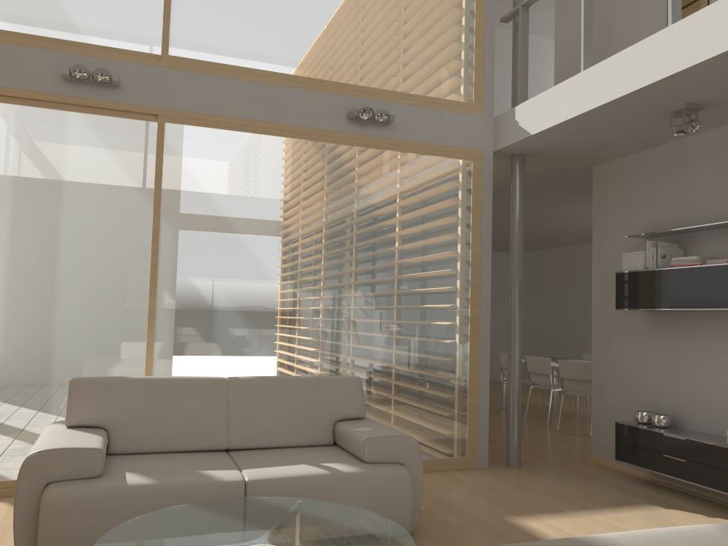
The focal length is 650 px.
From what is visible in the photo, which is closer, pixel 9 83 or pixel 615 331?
pixel 9 83

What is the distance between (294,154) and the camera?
5.04 meters

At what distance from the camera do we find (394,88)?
17.6ft

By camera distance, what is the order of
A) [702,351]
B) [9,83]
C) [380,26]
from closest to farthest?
[9,83], [702,351], [380,26]

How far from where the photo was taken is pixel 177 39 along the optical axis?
4.79m

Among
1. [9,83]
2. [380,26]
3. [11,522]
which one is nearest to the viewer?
[11,522]

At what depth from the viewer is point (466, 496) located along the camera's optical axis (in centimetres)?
457

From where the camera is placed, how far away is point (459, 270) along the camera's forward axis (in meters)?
5.48

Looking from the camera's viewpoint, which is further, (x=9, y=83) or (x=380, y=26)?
(x=380, y=26)

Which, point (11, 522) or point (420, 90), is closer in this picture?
point (11, 522)

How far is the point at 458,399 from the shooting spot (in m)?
5.41

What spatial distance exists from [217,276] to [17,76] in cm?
189

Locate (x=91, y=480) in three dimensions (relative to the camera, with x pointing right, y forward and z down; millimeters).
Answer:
(-1298, 3108, 987)

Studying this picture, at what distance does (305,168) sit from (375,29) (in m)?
1.33

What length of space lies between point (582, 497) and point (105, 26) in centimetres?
477

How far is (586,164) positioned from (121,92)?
4018 mm

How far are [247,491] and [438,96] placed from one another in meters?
3.64

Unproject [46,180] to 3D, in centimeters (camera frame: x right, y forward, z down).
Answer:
(-217, 446, -63)

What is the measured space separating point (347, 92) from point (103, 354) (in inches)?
106

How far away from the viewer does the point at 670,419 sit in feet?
16.2

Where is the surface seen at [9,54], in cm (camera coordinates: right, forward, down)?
(-238, 440, -147)

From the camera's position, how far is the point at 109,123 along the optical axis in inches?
182

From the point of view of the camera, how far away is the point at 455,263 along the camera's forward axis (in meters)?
5.47
